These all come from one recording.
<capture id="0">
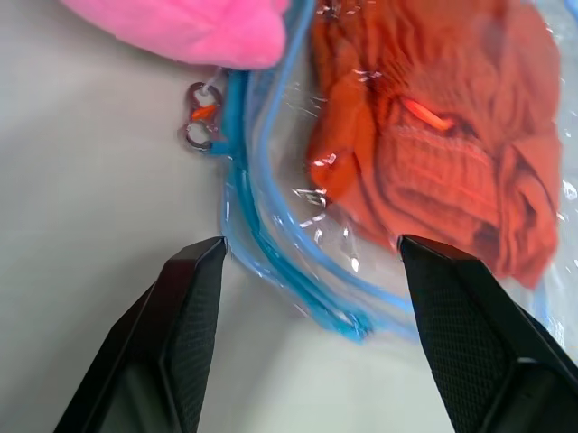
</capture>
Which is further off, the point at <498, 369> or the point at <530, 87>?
The point at <530, 87>.
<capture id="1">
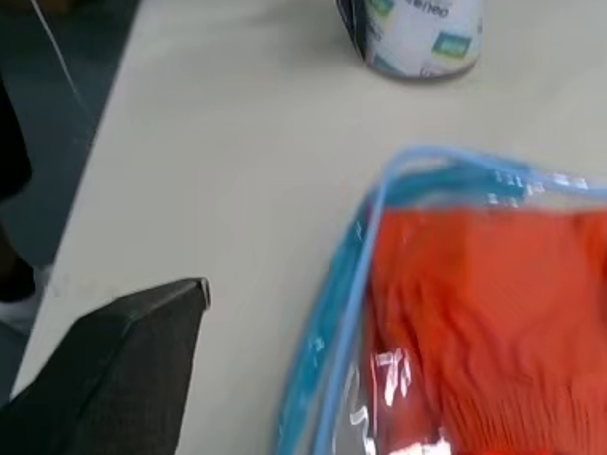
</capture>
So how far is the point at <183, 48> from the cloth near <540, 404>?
Roughly 352 millimeters.
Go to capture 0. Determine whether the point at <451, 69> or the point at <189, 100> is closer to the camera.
The point at <189, 100>.
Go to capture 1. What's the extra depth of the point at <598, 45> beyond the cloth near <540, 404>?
Roughly 250 millimeters.
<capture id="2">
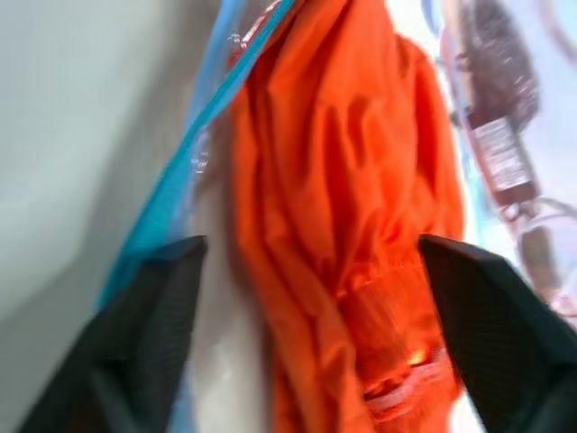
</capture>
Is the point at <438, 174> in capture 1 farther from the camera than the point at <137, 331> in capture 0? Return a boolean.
True
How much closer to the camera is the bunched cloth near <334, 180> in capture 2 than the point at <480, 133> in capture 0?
53 millimeters.
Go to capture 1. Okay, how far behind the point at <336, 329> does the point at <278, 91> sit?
Roughly 166 millimeters.
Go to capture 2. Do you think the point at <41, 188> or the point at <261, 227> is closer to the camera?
The point at <41, 188>.
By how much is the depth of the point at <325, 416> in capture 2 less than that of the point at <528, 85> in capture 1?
332 millimeters.
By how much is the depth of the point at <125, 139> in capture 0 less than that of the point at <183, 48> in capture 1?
337 millimeters.
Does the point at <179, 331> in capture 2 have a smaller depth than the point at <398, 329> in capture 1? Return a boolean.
True
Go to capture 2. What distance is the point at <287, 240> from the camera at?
Roughly 103 millimeters.
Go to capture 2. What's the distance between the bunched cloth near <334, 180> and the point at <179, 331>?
Roughly 59 millimeters.
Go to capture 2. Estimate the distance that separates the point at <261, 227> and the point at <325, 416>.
Roughly 56 millimeters.
